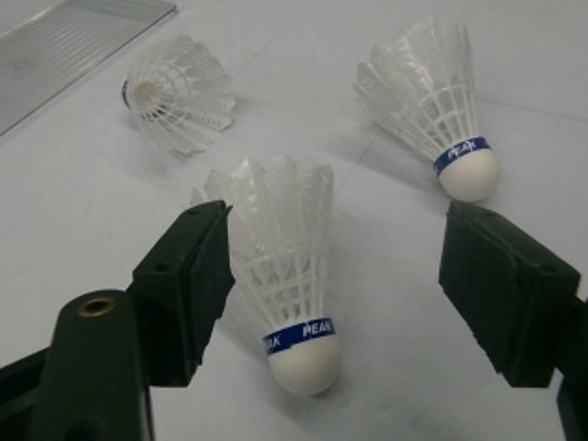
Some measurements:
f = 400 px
how far between the point at (x=267, y=201) and the point at (x=322, y=76)
Use metres. 0.157
Guess how far the point at (x=436, y=30) is from the lens. Use metres. 0.176
which is deeper the point at (x=392, y=144) or the point at (x=322, y=76) point at (x=322, y=76)
How far back from the point at (x=250, y=243) is the point at (x=113, y=109) along the optical axis in metres? 0.148
What's the length of the vector from the point at (x=392, y=144) to the point at (x=531, y=67) in metres? 0.104
Is it the case that the point at (x=531, y=67) is closer to the camera than the point at (x=267, y=201)? No.
